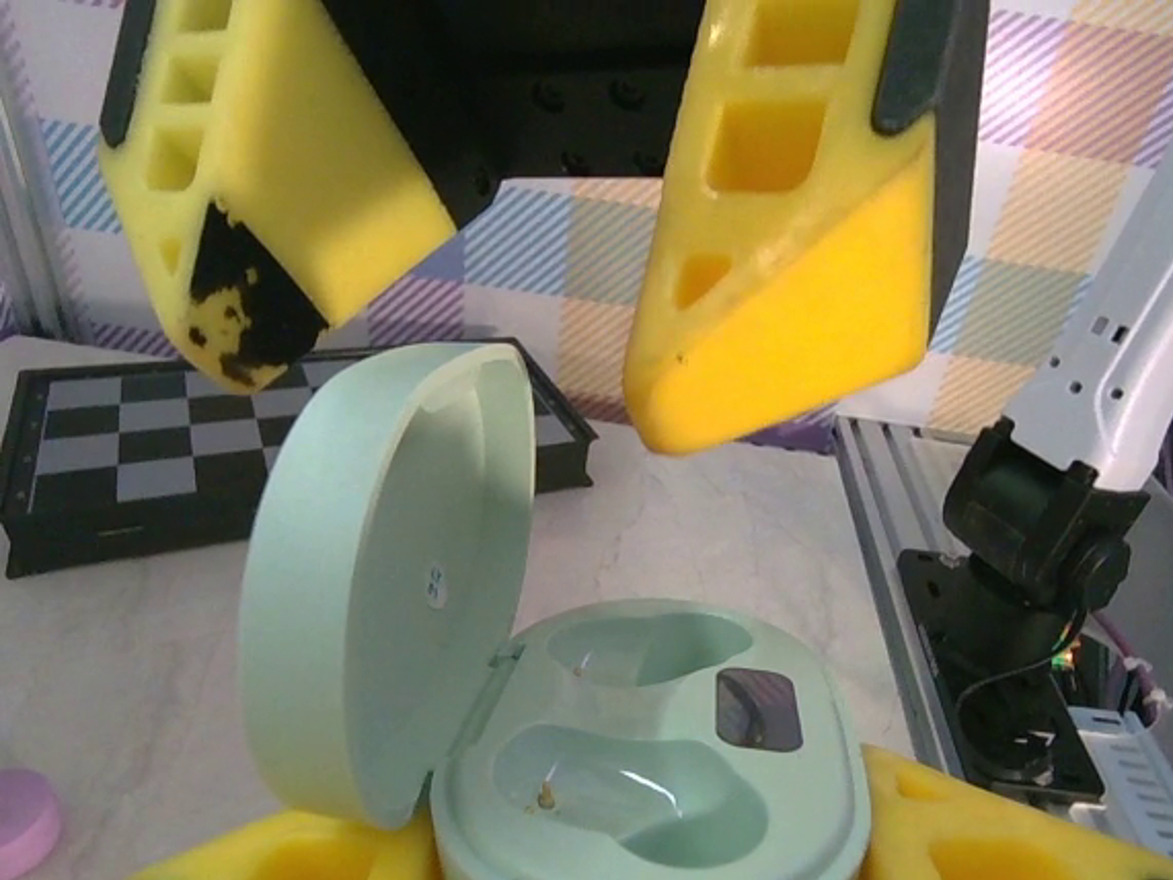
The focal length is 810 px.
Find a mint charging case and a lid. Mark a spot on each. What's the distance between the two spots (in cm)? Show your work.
Mint charging case: pixel (637, 772), depth ~ 7.2 cm
Lid: pixel (391, 539), depth ~ 7.2 cm
Offset across the image ~ 3.0 cm
Depth offset = 7.2 - 7.2 = 0.0 cm
Distance = sqrt(offset across the image**2 + depth offset**2) = sqrt(3.0**2 + 0.0**2) = 3.0 cm
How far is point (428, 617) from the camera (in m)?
0.082
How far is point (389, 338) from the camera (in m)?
0.743
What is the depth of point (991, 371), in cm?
72.7
